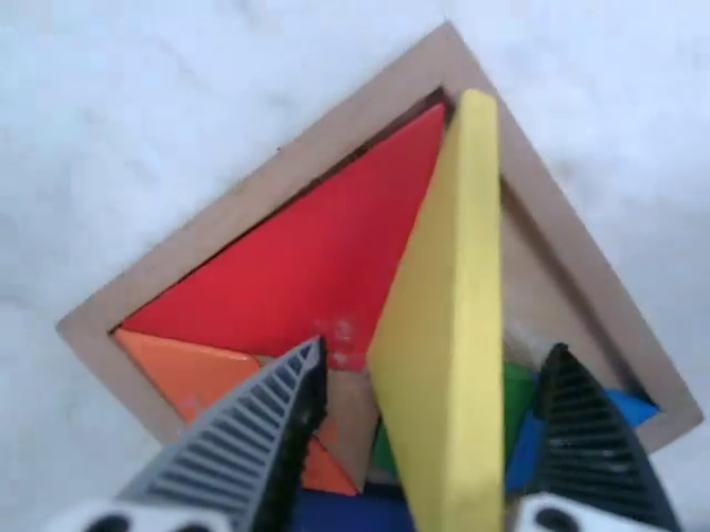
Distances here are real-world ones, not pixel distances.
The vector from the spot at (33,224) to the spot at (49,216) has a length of 0.5 cm.
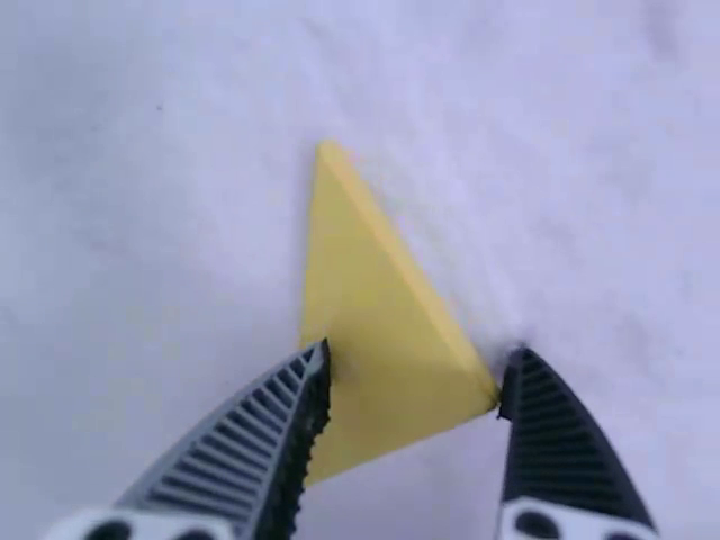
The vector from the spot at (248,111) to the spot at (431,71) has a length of 4.5 cm.
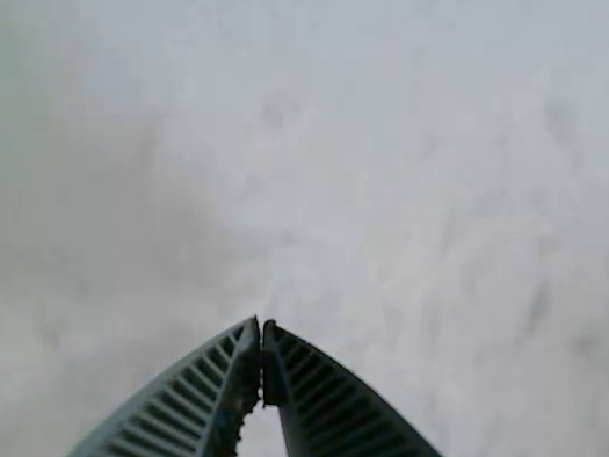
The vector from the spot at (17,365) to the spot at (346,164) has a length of 10.8 cm.
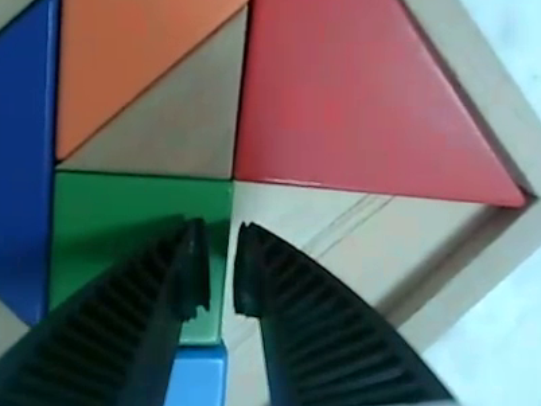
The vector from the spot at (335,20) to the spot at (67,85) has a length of 5.5 cm.
